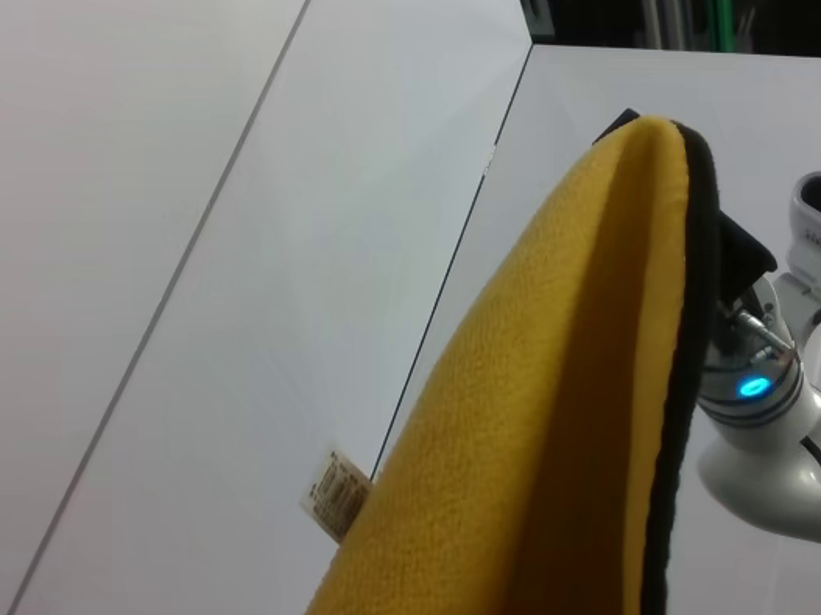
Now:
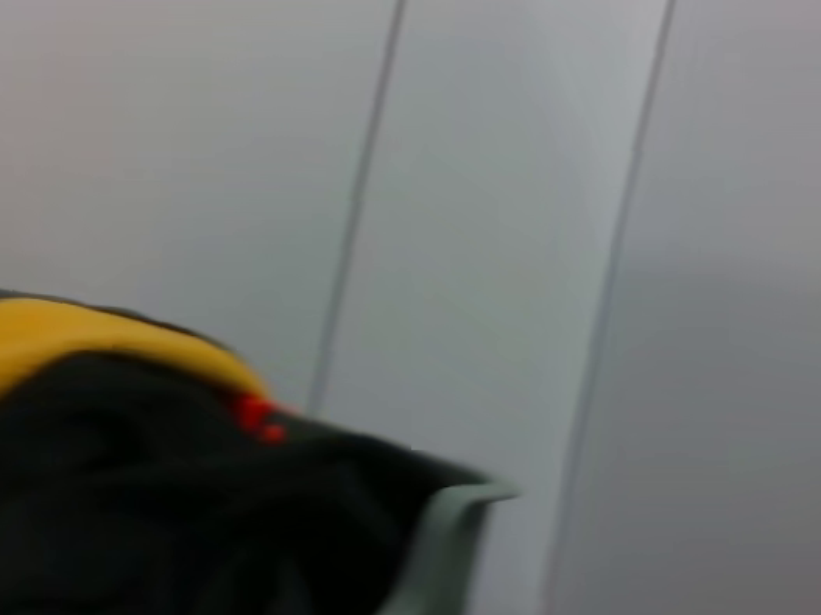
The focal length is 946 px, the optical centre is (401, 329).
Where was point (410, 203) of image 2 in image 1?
[143, 465]
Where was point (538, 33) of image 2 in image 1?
[294, 333]
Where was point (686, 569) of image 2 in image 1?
out of view
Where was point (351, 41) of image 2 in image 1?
[109, 314]
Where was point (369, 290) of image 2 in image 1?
[83, 544]
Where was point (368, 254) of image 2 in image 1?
[89, 509]
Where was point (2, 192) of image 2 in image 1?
out of view
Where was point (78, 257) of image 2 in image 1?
out of view
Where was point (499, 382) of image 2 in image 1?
out of view
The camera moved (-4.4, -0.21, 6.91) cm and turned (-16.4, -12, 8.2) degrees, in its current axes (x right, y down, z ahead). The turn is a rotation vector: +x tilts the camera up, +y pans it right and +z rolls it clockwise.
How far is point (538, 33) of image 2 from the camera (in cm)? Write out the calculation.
Match in image 1: (294, 333)
Lens distortion: small
Without the rotation = (294, 333) rotated by (16.4, 12, -8.2) degrees = (475, 57)
Parallax in x = 475 - 538 = -63 px
Pixels from centre = 475 - 401 = 74 px
Depth = (focal length · move right - pixels from centre · move ahead) / parallax = (946 · (-4.4) - 74 · 6.91) / (-63) = (-4162.4 - 511.34) / (-63) = -4673.74 / (-63) = 74.2 cm
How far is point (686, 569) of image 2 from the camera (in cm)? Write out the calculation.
Match in image 1: out of view, so can't triangulate
Estimated depth ≈ 85.2 cm
